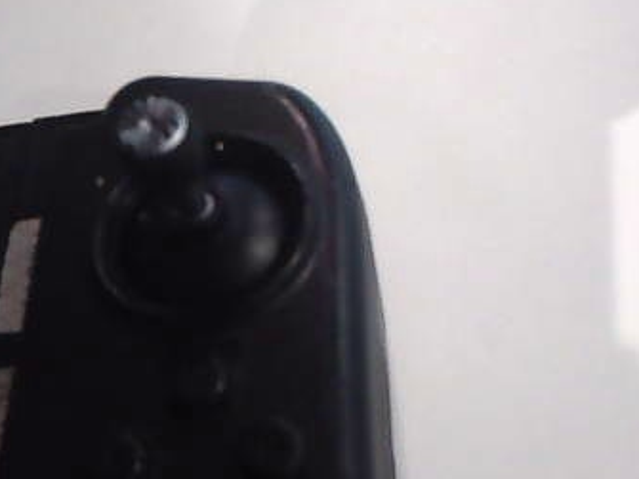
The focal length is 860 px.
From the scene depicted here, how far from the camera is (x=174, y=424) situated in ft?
0.31

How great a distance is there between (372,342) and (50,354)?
0.04 meters

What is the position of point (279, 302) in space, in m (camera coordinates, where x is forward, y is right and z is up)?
(0.100, -0.005, -0.007)

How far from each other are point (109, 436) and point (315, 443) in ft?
0.08

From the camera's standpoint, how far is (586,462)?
127mm

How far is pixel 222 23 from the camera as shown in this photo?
0.18 metres

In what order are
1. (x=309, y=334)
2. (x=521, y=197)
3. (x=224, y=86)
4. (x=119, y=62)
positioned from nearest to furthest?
(x=309, y=334), (x=224, y=86), (x=521, y=197), (x=119, y=62)

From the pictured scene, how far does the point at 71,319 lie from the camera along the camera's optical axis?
0.11 m

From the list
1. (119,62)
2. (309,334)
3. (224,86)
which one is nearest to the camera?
(309,334)

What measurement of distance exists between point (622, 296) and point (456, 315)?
2.6cm

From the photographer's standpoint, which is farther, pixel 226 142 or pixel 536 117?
pixel 536 117

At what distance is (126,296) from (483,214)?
0.07 meters

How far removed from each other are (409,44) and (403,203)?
36 millimetres

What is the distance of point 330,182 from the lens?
0.354 feet

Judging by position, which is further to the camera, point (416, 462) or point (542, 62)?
point (542, 62)

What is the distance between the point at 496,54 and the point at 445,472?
8.1 cm

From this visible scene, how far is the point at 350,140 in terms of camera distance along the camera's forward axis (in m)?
0.16

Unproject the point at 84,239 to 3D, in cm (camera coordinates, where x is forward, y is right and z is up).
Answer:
(11.3, -3.1, 0.0)

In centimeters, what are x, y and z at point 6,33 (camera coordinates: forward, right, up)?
(19.6, -7.0, 4.6)

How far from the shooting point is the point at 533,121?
0.16 meters

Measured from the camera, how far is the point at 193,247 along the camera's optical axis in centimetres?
10.4

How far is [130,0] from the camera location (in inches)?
7.63
